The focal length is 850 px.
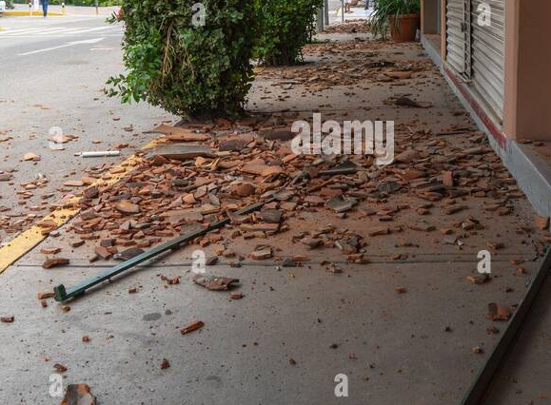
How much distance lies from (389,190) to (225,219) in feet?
4.52

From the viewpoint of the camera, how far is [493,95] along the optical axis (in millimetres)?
8525

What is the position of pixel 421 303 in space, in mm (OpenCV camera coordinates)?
(748, 520, 4354)

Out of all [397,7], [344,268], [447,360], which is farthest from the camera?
[397,7]

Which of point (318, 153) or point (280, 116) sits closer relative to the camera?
point (318, 153)

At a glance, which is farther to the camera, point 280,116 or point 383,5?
point 383,5

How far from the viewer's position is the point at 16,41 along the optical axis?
2542cm

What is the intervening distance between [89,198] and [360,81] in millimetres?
7687

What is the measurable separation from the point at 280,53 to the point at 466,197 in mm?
10126

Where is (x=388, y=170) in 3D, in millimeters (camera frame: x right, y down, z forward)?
(962, -271, 7192)

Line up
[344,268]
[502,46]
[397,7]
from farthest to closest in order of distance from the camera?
[397,7]
[502,46]
[344,268]

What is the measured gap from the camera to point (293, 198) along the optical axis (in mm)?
6447

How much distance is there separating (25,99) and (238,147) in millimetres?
5679

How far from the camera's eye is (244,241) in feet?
18.3

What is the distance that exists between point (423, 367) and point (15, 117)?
341 inches

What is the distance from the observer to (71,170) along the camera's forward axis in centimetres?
795

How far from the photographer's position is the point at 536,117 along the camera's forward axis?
22.1ft

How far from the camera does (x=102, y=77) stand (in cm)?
1546

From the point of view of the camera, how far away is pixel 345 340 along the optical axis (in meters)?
3.99

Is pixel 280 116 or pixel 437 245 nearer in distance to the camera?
pixel 437 245

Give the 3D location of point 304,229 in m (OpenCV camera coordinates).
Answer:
(0.19, 0.18, 5.72)

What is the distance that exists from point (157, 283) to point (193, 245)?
0.70m

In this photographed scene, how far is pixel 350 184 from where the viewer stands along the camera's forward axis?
22.2ft
